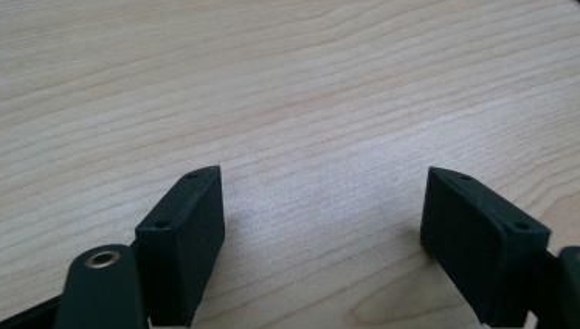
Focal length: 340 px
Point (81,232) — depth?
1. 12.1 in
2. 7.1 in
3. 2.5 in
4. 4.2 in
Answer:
4
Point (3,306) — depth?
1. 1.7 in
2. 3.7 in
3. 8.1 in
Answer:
2
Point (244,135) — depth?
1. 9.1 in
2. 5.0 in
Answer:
2
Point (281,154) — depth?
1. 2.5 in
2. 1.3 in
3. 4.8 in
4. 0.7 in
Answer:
3
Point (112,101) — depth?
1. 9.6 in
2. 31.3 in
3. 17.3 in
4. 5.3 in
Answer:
4
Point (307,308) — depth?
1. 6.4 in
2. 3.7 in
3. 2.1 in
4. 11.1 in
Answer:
2
